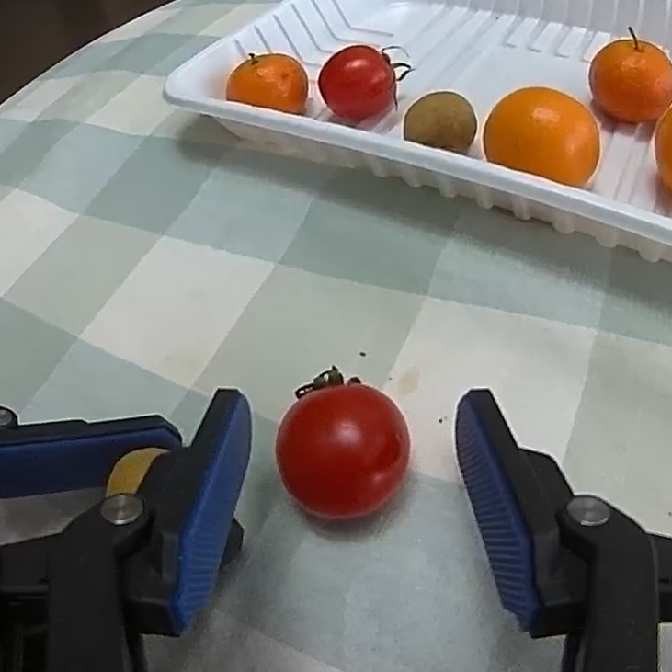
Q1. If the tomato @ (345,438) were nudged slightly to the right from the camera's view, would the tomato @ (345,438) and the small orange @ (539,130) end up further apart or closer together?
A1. closer together

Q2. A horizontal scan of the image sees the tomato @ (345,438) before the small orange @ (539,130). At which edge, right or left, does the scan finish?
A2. right

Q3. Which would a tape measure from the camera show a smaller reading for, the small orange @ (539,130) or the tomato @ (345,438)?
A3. the tomato

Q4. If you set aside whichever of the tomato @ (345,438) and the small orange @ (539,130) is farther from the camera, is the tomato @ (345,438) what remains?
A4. yes

